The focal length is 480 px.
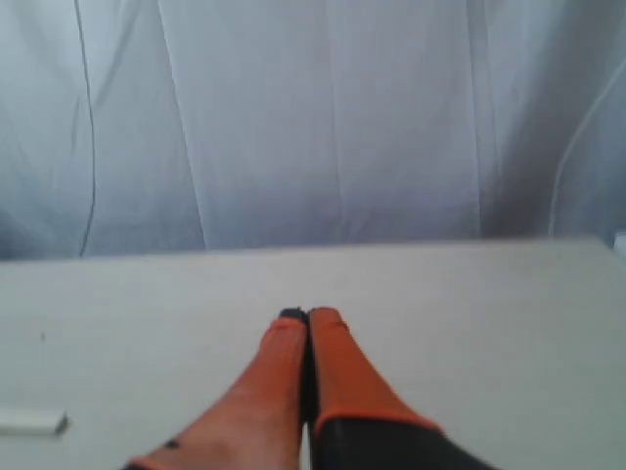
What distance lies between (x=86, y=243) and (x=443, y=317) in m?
0.651

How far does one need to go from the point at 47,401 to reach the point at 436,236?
59.5cm

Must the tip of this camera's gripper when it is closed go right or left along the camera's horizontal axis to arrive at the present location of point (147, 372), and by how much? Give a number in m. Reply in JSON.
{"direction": "left", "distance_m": 0.162}

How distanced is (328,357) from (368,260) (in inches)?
22.94

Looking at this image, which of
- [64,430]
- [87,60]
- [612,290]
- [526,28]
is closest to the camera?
[64,430]

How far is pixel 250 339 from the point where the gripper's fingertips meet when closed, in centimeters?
41.6

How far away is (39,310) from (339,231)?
0.450 metres

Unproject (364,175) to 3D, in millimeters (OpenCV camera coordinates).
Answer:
(85, -63, 779)

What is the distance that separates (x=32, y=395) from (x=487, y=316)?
0.464 m

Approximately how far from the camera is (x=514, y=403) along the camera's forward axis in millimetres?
412

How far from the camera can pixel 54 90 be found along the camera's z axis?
77.0 centimetres

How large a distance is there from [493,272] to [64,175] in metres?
0.700

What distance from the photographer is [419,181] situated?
2.550 feet

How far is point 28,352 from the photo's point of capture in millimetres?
525

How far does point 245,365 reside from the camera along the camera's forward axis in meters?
0.480

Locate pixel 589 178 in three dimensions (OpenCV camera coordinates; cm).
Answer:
(43.5, -5.6, 76.3)

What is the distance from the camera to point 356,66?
0.714 meters

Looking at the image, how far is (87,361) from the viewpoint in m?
0.502

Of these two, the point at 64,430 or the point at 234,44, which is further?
the point at 234,44

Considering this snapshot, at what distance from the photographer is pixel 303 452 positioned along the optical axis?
1.224ft

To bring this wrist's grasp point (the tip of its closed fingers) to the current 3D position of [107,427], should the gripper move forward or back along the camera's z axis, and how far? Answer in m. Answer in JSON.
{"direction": "forward", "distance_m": 0.298}

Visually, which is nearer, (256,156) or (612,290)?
(612,290)

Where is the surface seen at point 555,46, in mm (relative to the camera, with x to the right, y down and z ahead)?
(345, -238, 691)

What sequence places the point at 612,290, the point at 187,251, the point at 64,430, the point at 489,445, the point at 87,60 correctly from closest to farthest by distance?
1. the point at 489,445
2. the point at 64,430
3. the point at 612,290
4. the point at 87,60
5. the point at 187,251

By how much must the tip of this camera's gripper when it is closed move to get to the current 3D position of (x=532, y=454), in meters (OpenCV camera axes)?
(0.166, 0.148, 0.244)

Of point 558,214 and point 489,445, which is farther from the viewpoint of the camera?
point 558,214

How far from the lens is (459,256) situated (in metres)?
0.662
